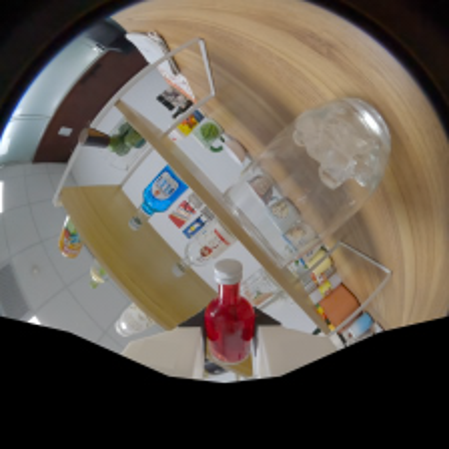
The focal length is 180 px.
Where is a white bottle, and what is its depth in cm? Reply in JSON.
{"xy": [213, 241], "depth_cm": 19.7}
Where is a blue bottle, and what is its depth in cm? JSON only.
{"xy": [167, 185], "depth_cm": 18.5}
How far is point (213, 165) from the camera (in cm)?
190.5
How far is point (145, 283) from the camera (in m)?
0.240
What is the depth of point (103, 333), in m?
1.098
